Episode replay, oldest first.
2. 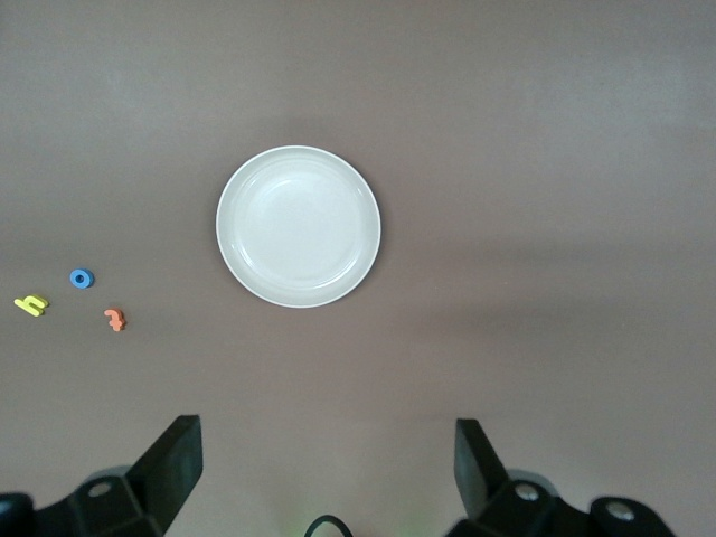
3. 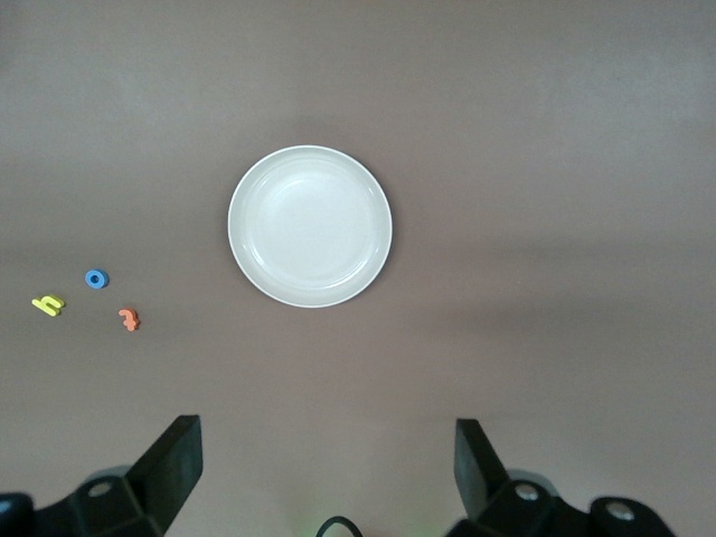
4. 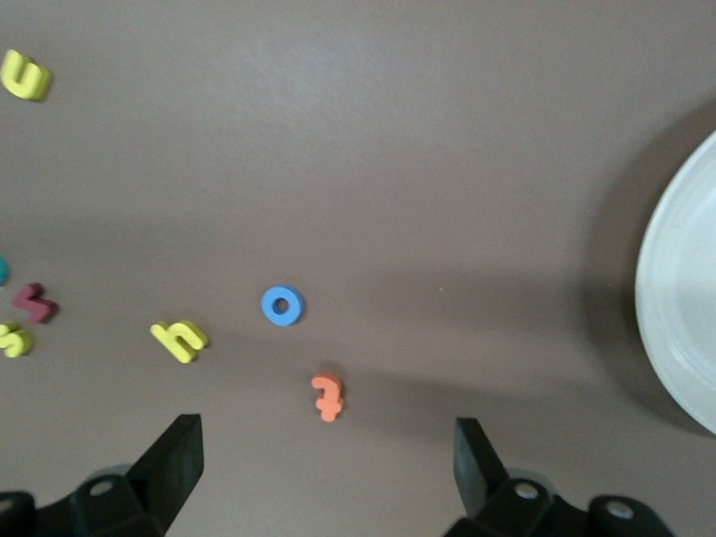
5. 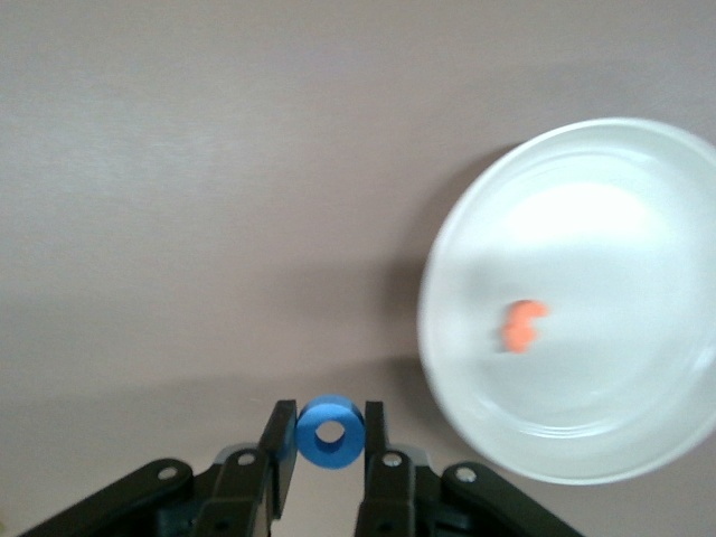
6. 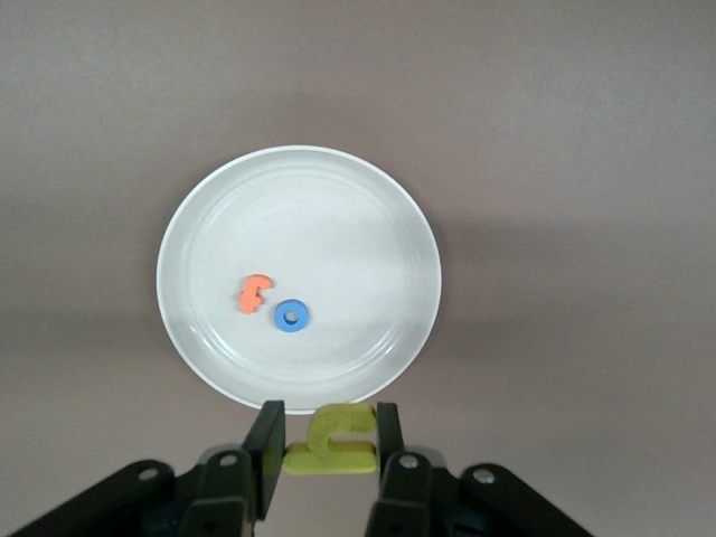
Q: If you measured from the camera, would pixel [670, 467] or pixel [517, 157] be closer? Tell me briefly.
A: Pixel [517, 157] is in front.
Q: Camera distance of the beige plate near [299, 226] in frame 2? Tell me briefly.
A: I'd estimate 54.6cm.
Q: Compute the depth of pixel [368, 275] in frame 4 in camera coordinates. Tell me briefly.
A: Somewhere near 26.7cm.
